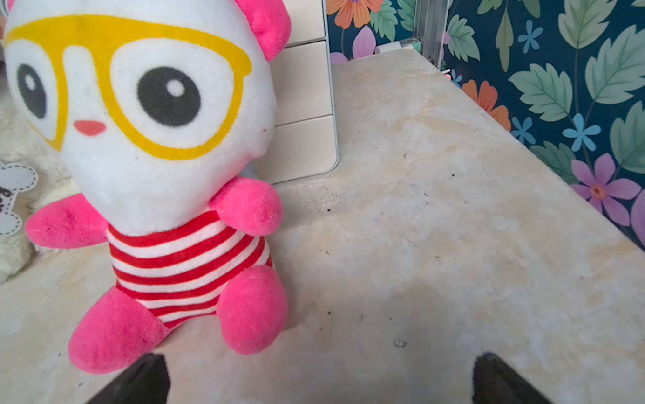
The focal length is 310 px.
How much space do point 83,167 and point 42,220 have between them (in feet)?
0.184

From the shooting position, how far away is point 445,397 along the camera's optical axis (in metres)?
0.166

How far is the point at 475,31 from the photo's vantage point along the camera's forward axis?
418mm

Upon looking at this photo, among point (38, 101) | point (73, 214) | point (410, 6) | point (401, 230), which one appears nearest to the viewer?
point (38, 101)

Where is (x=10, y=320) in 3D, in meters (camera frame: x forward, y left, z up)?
(0.215, 0.219, -0.077)

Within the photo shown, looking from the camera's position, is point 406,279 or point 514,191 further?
point 514,191

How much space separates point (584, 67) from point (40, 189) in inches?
19.16

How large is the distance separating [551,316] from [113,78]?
24.8cm

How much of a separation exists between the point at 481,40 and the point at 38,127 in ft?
1.534

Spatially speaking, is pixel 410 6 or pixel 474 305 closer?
pixel 474 305

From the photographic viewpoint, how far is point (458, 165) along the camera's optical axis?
277mm

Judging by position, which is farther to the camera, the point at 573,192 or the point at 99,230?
the point at 573,192

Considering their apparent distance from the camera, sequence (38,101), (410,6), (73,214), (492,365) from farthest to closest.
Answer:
(410,6)
(73,214)
(38,101)
(492,365)

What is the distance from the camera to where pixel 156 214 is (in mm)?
143

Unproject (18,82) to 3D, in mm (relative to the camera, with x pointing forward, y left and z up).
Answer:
(121, 123, 45)

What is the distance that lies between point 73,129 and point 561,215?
299mm

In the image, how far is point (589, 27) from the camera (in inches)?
11.08

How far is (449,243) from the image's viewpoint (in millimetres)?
226

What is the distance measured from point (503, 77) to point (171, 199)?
1.354 feet

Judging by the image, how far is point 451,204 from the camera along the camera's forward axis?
0.249 meters

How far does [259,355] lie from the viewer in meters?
0.187

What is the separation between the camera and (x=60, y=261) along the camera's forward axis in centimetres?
24.4

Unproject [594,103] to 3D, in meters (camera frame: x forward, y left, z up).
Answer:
(0.294, -0.250, 0.085)
